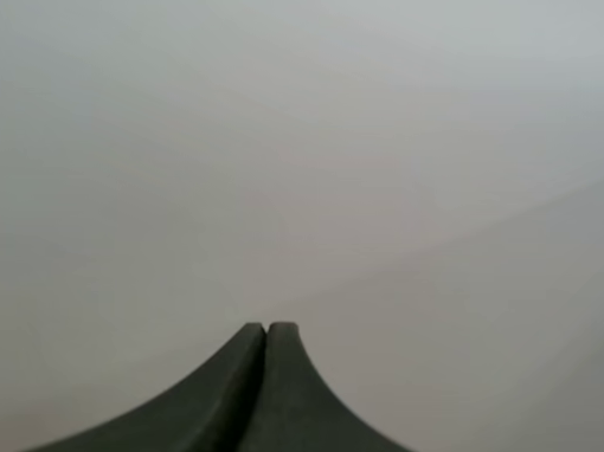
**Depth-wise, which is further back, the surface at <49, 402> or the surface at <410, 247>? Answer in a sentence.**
Between the surface at <410, 247> and the surface at <49, 402>, the one that lies farther from the camera is the surface at <49, 402>.

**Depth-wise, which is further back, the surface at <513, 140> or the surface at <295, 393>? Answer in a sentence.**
Between the surface at <295, 393> and the surface at <513, 140>, the one that lies farther from the camera is the surface at <513, 140>.

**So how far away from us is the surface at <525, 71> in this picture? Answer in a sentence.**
The surface at <525, 71> has a depth from the camera of 35.6 centimetres.

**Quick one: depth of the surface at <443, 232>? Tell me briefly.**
The surface at <443, 232> sits 40.2 centimetres from the camera.

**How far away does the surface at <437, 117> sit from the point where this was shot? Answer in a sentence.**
The estimated depth of the surface at <437, 117> from the camera is 36.9 centimetres.

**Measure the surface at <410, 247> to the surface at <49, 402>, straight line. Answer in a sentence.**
The real-world distance between the surface at <410, 247> and the surface at <49, 402> is approximately 38.8 centimetres.

